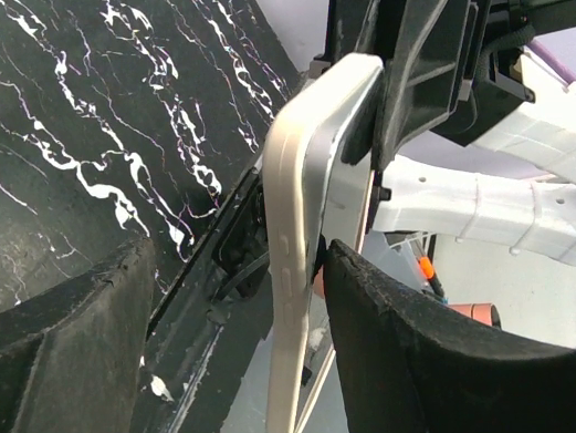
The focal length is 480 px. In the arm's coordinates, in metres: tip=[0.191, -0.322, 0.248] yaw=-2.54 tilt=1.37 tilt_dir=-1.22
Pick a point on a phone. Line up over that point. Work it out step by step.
Phone: at (316, 188)
Spot straight below the gripper: (236, 245)
Error right in the picture ≈ -0.007 m (measured in the arm's xy plane; from this camera angle, the point appears right of the landing spot)
Error up in the picture ≈ 0.009 m
Picture right, in the arm's axes = (cos(yaw), sin(yaw)) = (cos(-2.54), sin(-2.54)) = (-0.824, -0.566)
Picture up, in the arm's axes = (-sin(yaw), cos(yaw)) = (0.566, -0.824)
Move = error right · picture right + error up · picture up = -0.007 · (-0.824, -0.566) + 0.009 · (0.566, -0.824) = (0.011, -0.003) m
Target = tip + move = (0.191, -0.322) + (0.011, -0.003) = (0.202, -0.325) m
Length of the move = √(0.011² + (-0.003)²) = 0.011 m
Already lined up (within 0.02 m)? 0.011 < 0.02, so yes
